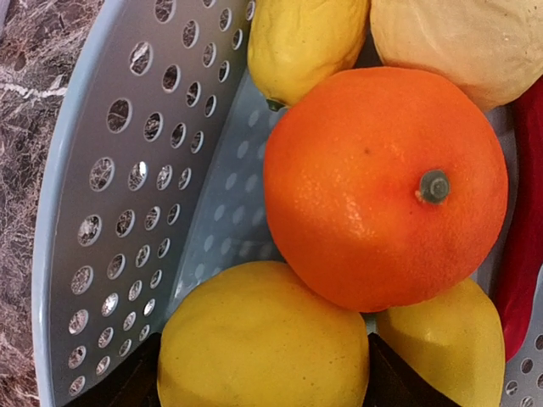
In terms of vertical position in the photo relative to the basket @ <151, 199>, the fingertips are further down.
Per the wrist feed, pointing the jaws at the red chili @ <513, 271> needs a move up.
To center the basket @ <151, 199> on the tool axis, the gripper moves 37 millimetres left and 50 millimetres up.
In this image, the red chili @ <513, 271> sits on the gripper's right.
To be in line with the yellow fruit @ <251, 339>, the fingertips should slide 3 millimetres left.
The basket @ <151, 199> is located 65 millimetres from the end effector's fingertips.
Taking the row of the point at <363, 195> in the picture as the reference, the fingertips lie below it.
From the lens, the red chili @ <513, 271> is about 97 millimetres away.
